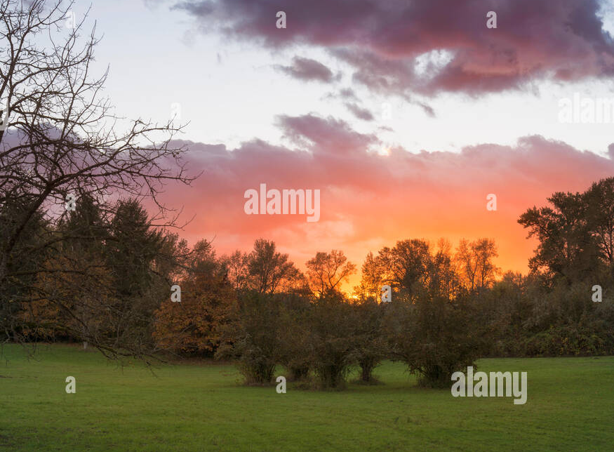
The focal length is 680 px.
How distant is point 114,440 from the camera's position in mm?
14552

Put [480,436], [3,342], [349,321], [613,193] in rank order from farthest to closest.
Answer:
[613,193] > [349,321] > [480,436] > [3,342]

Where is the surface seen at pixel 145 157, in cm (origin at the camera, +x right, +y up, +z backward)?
(-308, 130, -1293)

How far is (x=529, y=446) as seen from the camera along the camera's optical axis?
14.1 m

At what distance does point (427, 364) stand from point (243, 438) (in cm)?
1525

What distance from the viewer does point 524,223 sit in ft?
232

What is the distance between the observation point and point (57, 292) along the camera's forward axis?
42.2 feet

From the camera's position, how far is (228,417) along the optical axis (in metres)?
18.9

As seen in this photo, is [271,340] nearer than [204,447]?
No

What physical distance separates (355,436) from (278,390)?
43.8 feet

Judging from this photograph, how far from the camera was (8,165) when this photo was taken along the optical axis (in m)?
12.9

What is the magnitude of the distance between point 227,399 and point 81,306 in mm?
12581

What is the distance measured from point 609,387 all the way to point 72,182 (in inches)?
887

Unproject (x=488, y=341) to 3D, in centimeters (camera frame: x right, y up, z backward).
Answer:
(758, -483, -2875)

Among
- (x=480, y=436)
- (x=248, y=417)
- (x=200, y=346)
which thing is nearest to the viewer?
(x=480, y=436)

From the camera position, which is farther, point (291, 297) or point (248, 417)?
point (291, 297)

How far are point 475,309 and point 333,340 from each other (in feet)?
20.2

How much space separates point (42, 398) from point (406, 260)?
5557 centimetres

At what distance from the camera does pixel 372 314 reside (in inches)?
1154

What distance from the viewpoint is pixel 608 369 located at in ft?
117

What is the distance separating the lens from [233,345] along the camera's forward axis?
32.1m

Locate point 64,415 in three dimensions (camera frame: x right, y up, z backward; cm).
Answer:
(-677, -529, -1874)
